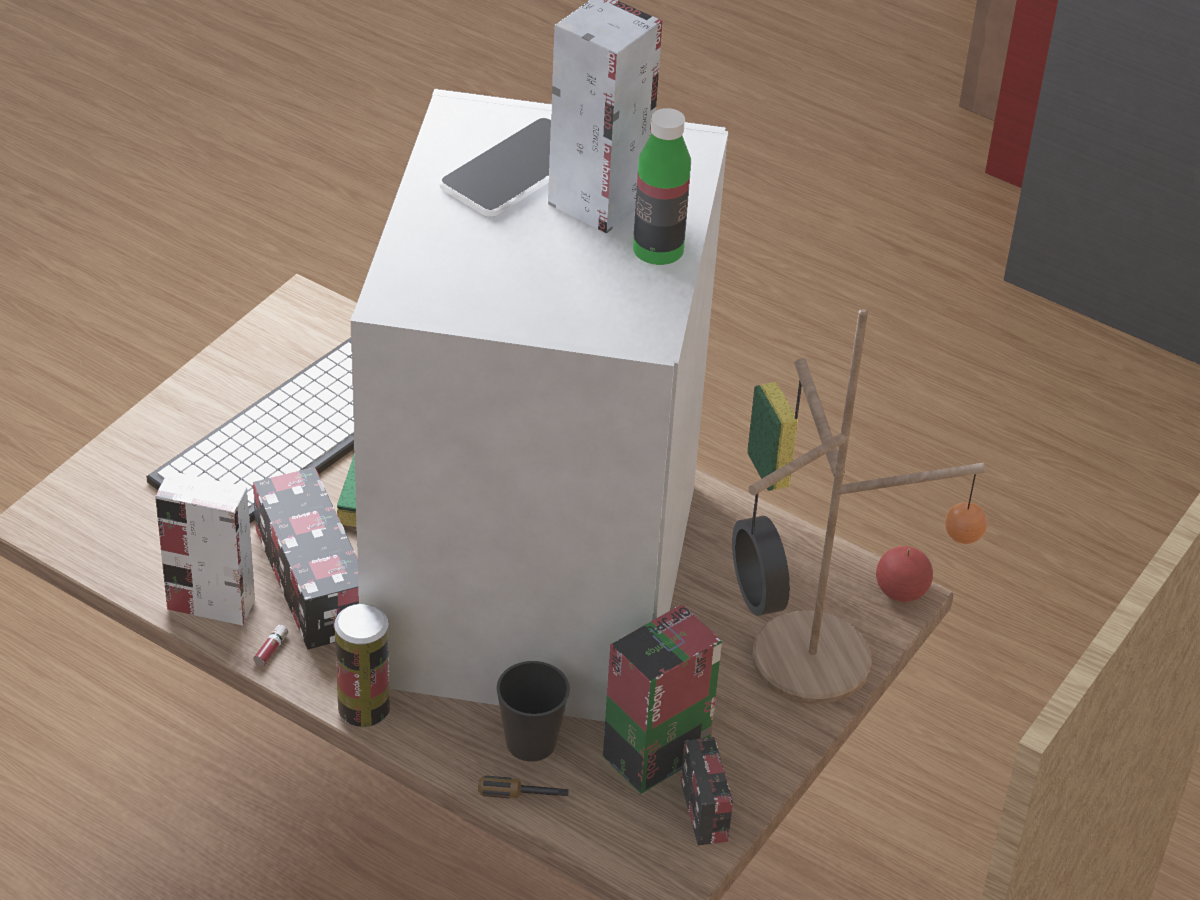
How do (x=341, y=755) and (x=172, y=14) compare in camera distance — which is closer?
(x=341, y=755)

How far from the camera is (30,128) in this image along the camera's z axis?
4.385 metres

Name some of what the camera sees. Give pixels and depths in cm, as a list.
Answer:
- ball [966, 523]: 249.8 cm
- screwdriver [512, 788]: 253.3 cm

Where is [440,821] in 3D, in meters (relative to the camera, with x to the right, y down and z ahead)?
(-0.208, 0.484, 3.336)

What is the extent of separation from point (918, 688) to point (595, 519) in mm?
1227

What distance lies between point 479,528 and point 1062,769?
25.27 inches

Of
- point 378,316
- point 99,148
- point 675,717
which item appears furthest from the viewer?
point 99,148

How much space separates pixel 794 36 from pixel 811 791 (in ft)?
5.808

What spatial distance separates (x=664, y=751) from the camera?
2.537m

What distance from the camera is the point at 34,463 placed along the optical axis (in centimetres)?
378.8

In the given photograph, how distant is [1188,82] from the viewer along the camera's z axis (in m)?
3.774

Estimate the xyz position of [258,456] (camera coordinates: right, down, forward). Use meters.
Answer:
(-0.382, 0.007, 2.865)

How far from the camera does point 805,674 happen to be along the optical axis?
266.4cm

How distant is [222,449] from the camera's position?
9.423 feet

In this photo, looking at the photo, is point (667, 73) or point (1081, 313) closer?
point (1081, 313)

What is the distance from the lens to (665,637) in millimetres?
2483

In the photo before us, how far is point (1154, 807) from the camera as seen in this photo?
2630 mm

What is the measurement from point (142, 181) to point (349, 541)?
1765mm
